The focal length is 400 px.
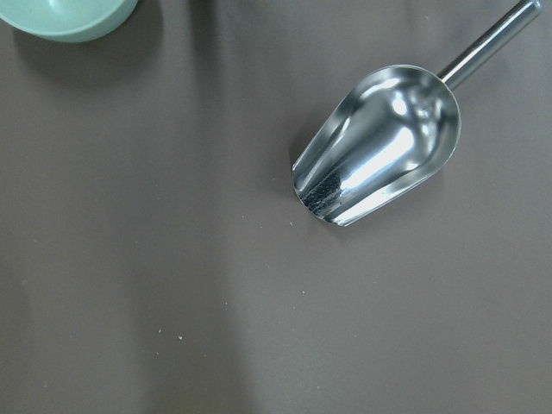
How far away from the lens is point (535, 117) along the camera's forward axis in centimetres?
36.0

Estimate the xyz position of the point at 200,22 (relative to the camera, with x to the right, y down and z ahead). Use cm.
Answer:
(-6.9, -16.6, 36.1)

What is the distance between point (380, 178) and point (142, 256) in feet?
0.720

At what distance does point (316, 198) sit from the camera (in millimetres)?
348

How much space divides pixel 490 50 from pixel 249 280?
0.274 metres

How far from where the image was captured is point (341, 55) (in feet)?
1.184

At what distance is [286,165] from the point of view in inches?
14.15

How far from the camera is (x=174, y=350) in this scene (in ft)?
1.168

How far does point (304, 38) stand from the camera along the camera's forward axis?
1.184 feet

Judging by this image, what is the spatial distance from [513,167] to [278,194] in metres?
0.214

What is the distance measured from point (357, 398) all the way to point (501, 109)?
291 mm

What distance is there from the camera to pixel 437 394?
356 mm

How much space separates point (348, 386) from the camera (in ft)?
1.169

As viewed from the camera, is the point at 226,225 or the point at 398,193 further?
the point at 226,225

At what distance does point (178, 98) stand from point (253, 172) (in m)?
0.095

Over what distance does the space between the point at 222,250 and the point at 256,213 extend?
0.147 ft

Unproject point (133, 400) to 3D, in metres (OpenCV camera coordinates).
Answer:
(-0.128, 0.174, 0.355)

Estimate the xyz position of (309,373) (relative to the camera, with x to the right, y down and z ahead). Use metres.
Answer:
(0.029, 0.150, 0.356)

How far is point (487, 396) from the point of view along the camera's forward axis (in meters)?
0.356

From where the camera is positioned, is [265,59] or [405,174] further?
[265,59]
